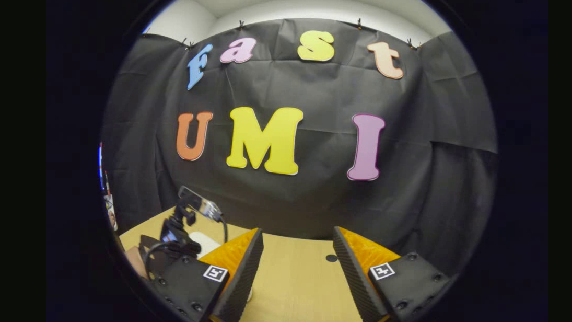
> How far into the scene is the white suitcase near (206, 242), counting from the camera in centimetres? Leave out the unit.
63.4
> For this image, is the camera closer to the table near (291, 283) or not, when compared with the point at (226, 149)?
Yes.
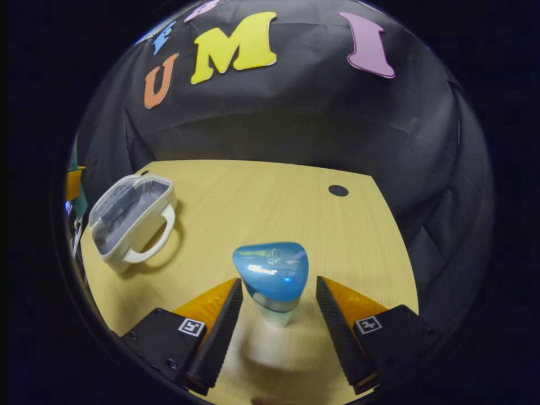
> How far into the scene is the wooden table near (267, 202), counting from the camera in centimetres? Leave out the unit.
43.7
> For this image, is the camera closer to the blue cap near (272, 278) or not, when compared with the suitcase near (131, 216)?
Yes.
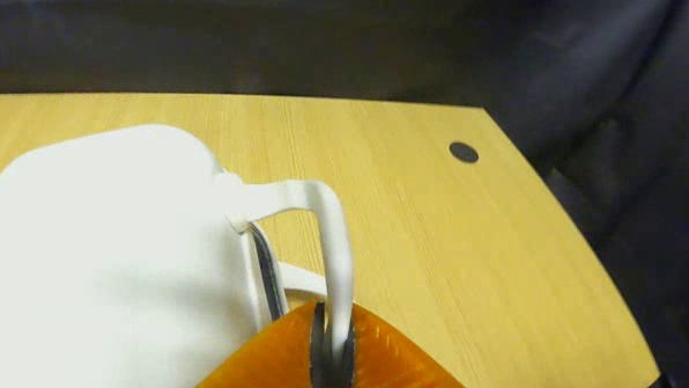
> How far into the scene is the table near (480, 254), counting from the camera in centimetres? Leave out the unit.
45.0
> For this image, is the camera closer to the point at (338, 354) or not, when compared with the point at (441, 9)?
Yes.
